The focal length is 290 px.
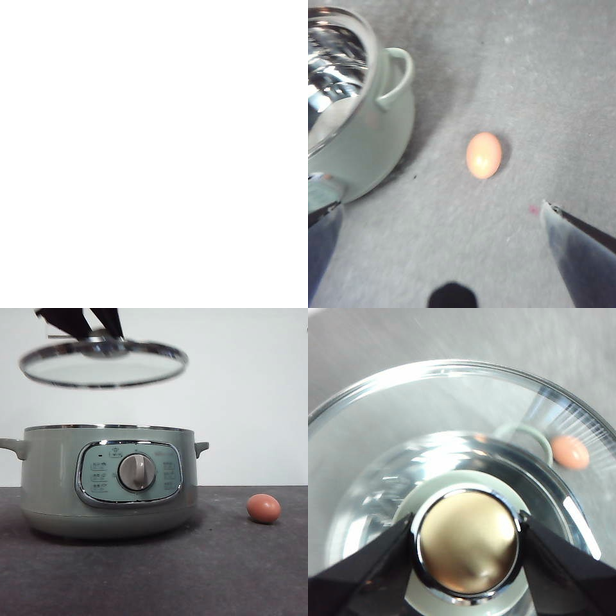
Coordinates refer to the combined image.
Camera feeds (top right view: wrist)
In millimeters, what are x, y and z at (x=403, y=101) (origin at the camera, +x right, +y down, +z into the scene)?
(-71, -65, 350)

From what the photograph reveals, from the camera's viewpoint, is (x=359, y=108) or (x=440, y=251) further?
(x=440, y=251)

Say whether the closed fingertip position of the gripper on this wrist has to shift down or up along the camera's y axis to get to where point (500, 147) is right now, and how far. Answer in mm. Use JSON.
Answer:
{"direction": "up", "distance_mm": 33}

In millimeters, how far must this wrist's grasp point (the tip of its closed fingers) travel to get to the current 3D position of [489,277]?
220

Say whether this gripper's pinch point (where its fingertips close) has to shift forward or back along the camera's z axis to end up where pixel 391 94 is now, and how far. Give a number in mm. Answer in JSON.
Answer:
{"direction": "forward", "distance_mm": 167}

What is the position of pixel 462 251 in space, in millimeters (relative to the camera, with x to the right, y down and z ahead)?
(0, 113, 338)

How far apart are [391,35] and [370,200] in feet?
0.977

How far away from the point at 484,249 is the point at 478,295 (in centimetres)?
4.8

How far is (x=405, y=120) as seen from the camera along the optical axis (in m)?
0.364

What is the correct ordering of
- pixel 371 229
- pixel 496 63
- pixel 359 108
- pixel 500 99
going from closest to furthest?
pixel 359 108, pixel 371 229, pixel 500 99, pixel 496 63

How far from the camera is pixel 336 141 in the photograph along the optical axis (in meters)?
0.281

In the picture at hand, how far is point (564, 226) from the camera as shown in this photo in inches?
4.58

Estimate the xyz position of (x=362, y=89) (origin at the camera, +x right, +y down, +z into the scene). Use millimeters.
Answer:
(-102, -67, 294)

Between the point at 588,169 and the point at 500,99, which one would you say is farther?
the point at 500,99

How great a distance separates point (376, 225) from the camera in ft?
1.222

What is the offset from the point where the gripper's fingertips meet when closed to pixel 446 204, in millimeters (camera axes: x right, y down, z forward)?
(-13, 39, 230)

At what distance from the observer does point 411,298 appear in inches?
12.93

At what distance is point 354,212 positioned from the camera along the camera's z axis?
1.269 feet

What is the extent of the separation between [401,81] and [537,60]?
0.708 ft

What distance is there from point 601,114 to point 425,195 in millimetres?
243

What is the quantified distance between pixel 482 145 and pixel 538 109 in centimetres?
10.0

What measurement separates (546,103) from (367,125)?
23.2 centimetres

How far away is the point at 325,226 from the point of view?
10.6 cm

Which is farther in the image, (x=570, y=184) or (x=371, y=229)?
(x=371, y=229)

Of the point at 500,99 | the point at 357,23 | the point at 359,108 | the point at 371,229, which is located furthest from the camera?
the point at 500,99

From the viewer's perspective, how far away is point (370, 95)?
29.6cm

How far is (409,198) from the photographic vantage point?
14.88 inches
